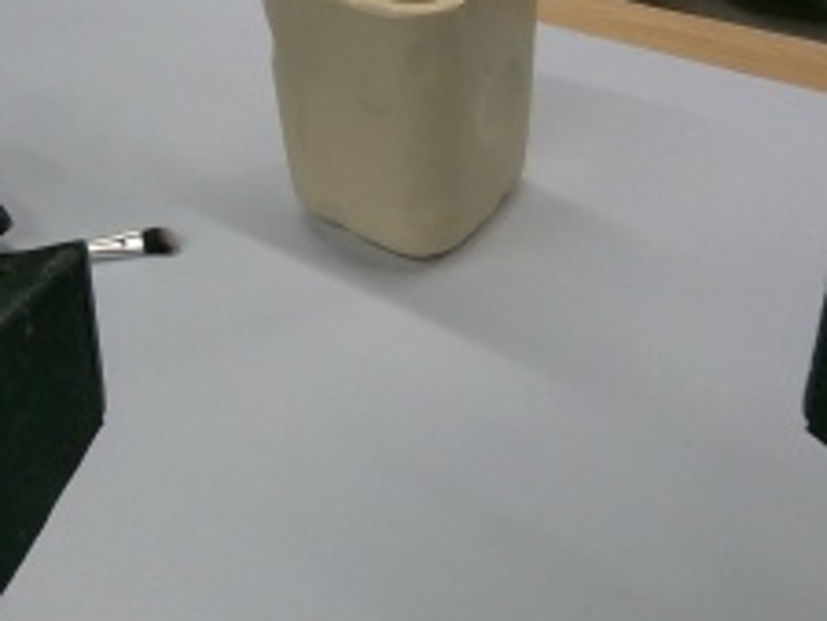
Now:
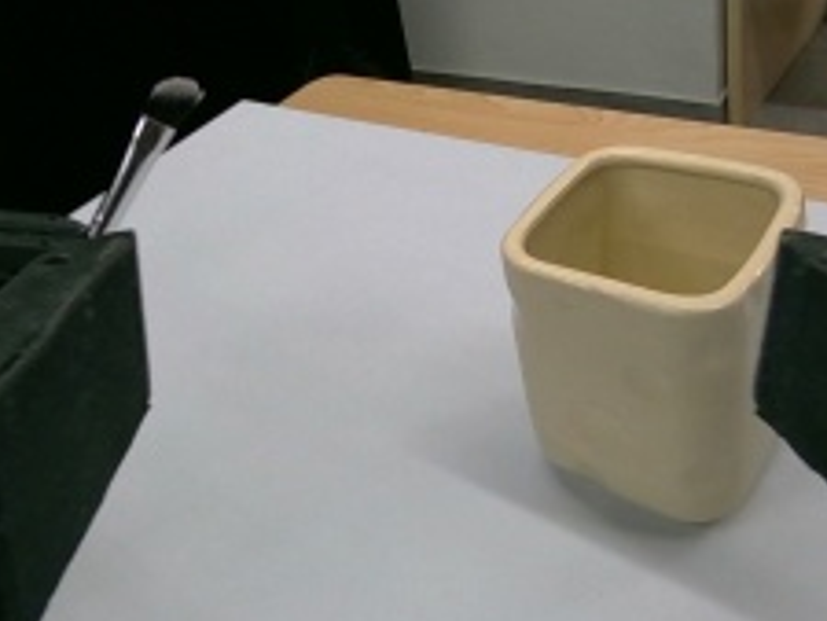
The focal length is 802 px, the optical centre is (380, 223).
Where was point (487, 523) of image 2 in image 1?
[236, 256]
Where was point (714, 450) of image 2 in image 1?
[434, 174]
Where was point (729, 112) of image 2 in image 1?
hidden
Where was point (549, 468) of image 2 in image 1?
[303, 217]
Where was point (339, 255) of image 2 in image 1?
[149, 48]
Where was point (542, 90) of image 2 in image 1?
out of view
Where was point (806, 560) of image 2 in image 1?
[507, 288]
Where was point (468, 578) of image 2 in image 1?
[209, 295]
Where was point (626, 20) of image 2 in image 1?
out of view
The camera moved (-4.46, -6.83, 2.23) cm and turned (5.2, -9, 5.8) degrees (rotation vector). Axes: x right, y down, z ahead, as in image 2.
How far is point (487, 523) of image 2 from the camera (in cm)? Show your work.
In image 1: (236, 256)
Lens distortion: small
Without the rotation = (236, 256) rotated by (-5.2, 9, -5.8) degrees = (370, 336)
Disparity in y = 336 - 523 = -187 px
Pixels from centre = 336 - 223 = 113 px
Depth = (focal length * move down - pixels from centre * move ahead) / disparity = (802 * (-6.83) - 113 * 2.23) / (-187) = (-5477.66 - 251.99) / (-187) = -5729.65 / (-187) = 30.6 cm
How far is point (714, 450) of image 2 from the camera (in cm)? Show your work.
In image 1: (434, 174)
Lens distortion: small
Without the rotation = (434, 174) rotated by (-5.2, 9, -5.8) degrees = (561, 235)
Disparity in y = 235 - 450 = -215 px
Pixels from centre = 235 - 223 = 12 px
Depth = (focal length * move down - pixels from centre * move ahead) / disparity = (802 * (-6.83) - 12 * 2.23) / (-215) = (-5477.66 - 26.76) / (-215) = -5504.42 / (-215) = 25.6 cm
